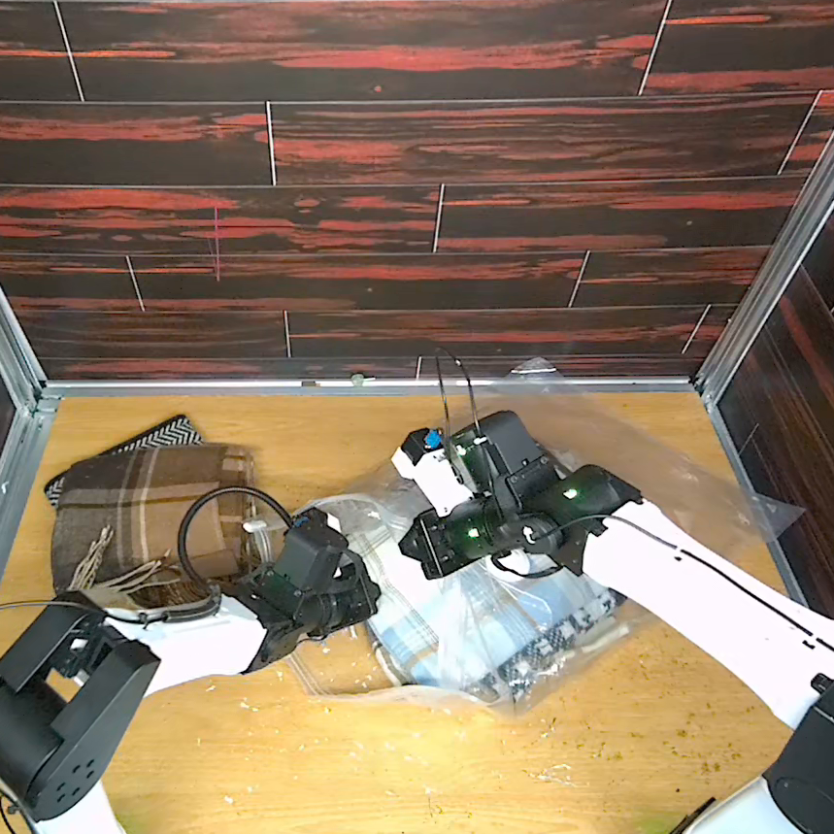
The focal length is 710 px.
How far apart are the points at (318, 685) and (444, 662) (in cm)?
21.3
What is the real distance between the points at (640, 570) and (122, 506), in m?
0.71
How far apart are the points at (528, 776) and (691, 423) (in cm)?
66.4
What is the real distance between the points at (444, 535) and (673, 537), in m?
0.23
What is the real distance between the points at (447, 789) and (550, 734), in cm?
14.6
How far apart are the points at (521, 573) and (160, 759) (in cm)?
49.2
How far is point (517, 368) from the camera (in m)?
1.25
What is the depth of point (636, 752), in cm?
85.2
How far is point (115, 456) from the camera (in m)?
1.09
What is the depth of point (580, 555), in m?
0.57
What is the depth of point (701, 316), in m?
1.15
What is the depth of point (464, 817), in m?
0.81
